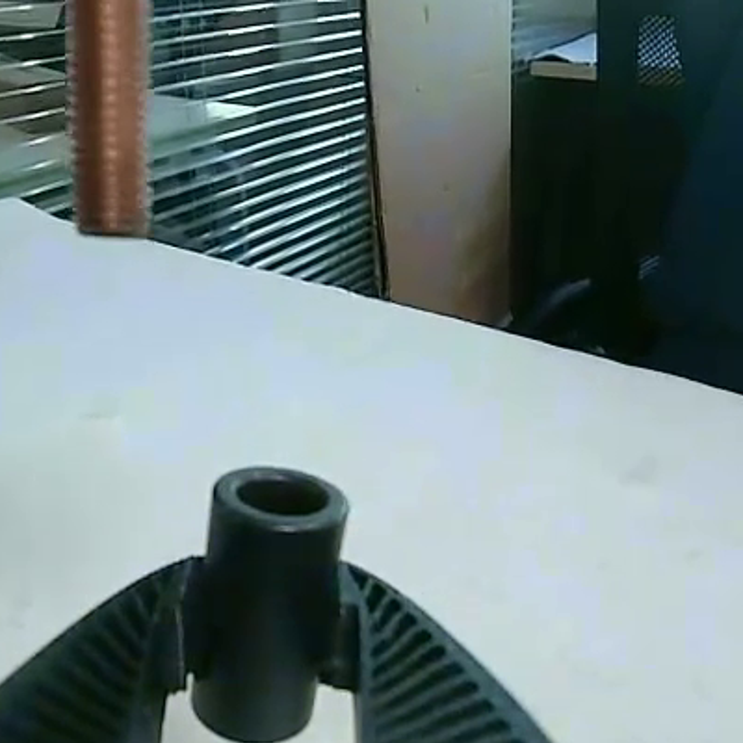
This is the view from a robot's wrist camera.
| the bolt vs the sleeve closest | bolt |
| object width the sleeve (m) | 0.02 |
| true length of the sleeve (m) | 0.04 |
